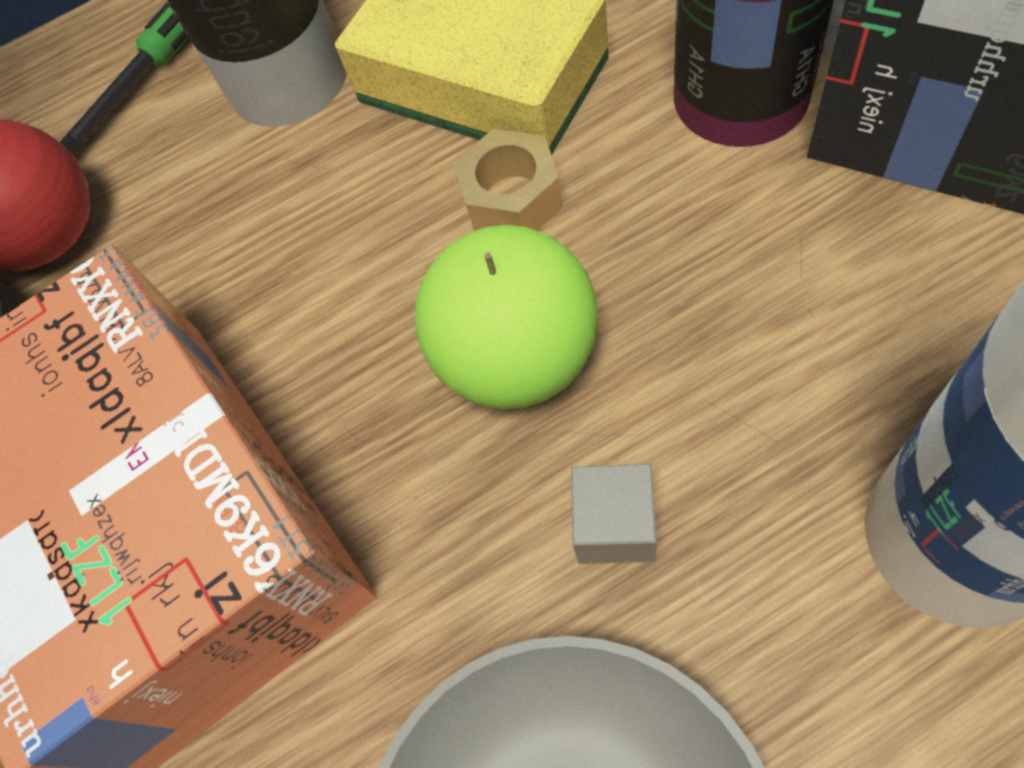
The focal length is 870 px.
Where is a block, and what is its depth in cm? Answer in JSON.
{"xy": [613, 514], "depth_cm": 27.6}
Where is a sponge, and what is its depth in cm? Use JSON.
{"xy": [477, 62], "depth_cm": 35.4}
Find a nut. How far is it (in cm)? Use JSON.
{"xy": [504, 163], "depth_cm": 36.4}
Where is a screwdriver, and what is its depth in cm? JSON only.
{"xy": [150, 52], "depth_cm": 41.9}
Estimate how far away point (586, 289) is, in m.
0.293
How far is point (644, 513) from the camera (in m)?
0.275
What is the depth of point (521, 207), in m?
0.339
